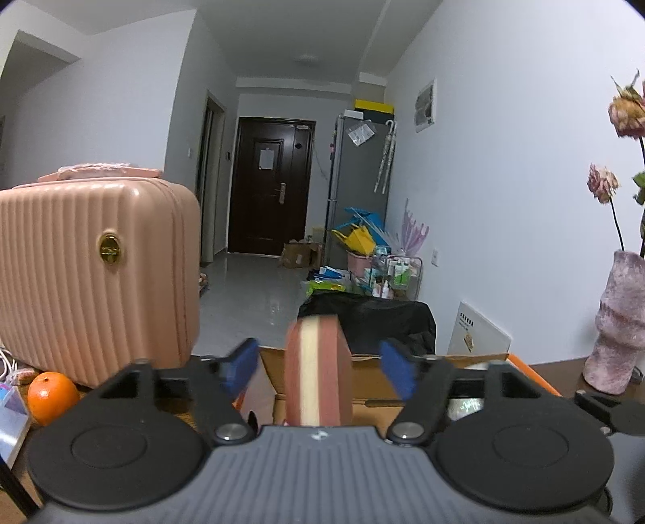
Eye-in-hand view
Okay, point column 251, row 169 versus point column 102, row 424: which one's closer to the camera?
point column 102, row 424
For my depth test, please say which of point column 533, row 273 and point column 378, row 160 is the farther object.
point column 378, row 160
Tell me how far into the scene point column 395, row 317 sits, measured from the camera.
104.5 centimeters
